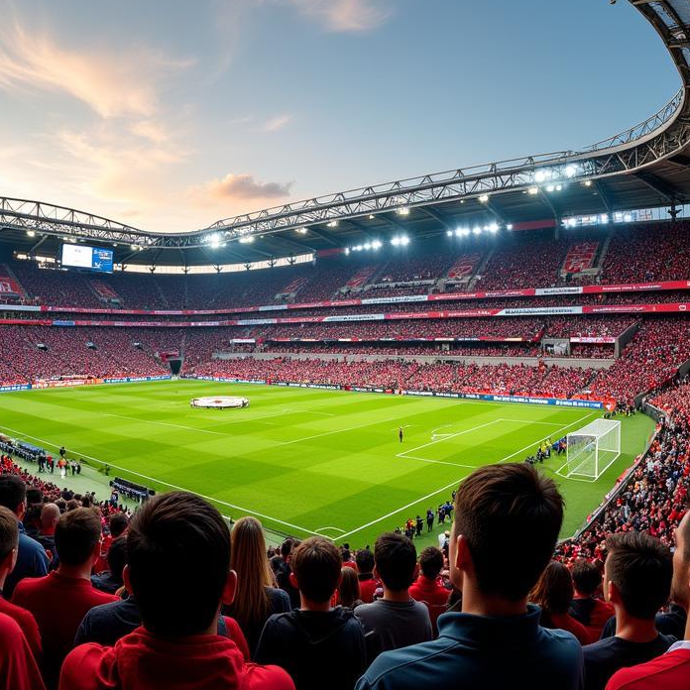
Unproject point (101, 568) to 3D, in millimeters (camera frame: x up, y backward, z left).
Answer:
(-3813, -9062, 4180)

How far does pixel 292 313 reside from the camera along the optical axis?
78.5m

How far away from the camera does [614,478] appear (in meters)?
26.0

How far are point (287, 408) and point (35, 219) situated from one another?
1528 inches

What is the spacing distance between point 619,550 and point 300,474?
23.1m

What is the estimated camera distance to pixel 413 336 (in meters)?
65.8

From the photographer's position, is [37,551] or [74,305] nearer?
[37,551]

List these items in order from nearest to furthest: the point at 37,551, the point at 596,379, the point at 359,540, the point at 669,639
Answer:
the point at 669,639 → the point at 37,551 → the point at 359,540 → the point at 596,379

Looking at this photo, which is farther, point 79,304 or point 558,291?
point 79,304

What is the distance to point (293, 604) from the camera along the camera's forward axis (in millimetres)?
6459

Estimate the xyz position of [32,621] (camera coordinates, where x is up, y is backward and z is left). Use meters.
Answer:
(-1.67, -3.18, 1.90)

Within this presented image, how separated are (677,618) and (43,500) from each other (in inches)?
496

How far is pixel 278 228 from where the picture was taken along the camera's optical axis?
66.3m

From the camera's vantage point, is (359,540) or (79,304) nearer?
(359,540)

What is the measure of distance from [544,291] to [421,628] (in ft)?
188

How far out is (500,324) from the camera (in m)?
60.8

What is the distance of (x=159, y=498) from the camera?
218 centimetres

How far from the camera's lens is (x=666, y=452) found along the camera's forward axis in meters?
23.7

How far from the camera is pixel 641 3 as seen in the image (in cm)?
1921

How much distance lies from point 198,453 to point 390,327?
42.9 meters

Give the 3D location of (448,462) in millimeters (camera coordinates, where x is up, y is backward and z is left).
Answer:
(-5842, -28495, -5080)

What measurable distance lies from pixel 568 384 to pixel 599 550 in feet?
120

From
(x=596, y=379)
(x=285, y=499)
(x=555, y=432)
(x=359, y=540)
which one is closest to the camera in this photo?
(x=359, y=540)
